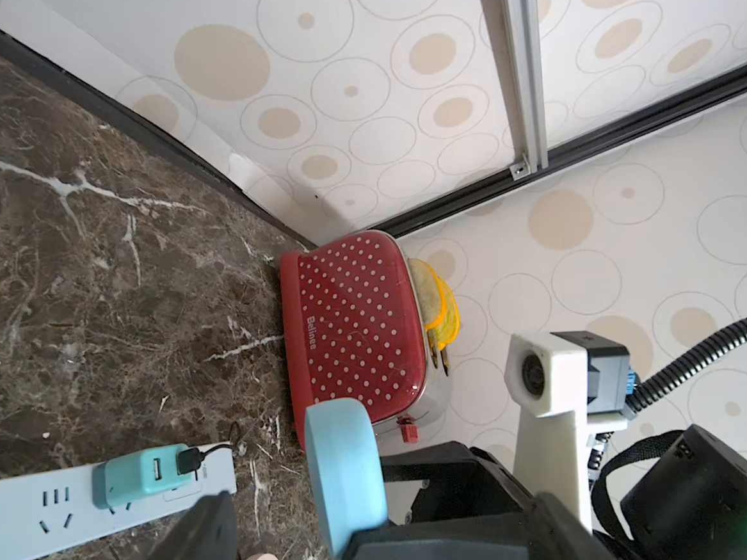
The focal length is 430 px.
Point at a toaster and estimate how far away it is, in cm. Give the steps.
Pixel: (351, 322)
Opposite edges: (286, 350), (426, 332)
Span in pixels = √((426 - 286)² + (350 - 332)²) = 141 px
Actual span ≈ 18.9 cm
Distance from the camera = focal length · actual span / span in pixels = 430 · 18.9 / 141 = 57.6 cm
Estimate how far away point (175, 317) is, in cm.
43.8
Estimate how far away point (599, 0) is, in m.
0.51
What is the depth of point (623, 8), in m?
0.53
